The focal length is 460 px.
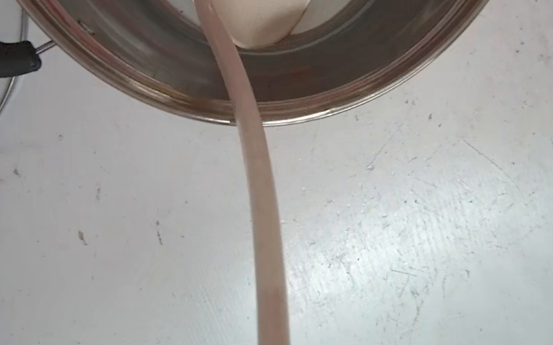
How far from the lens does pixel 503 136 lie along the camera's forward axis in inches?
13.54

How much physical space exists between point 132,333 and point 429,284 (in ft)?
0.76

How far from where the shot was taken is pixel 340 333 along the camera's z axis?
0.37 meters

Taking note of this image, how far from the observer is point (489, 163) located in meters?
0.35

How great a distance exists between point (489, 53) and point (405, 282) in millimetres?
174

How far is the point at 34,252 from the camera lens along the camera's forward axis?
349 mm

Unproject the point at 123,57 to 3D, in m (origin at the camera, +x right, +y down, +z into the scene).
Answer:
(-0.073, -0.052, 0.219)

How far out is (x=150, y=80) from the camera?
0.708ft

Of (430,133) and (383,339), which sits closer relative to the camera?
(430,133)

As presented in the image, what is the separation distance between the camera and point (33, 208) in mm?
342

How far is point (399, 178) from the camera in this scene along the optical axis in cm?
34.8

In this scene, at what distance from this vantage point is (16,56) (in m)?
0.20

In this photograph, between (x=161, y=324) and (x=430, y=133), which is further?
(x=161, y=324)

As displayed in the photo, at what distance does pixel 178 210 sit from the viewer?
0.35 meters

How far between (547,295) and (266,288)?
35.2 cm

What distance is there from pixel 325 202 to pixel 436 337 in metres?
0.14

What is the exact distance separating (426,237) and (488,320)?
0.09 m

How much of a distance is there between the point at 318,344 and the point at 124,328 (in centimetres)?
15.1

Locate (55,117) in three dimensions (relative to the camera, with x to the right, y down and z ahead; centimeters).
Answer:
(-15.6, -3.7, 32.8)

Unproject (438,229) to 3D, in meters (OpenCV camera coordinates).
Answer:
(0.125, 0.040, 0.358)
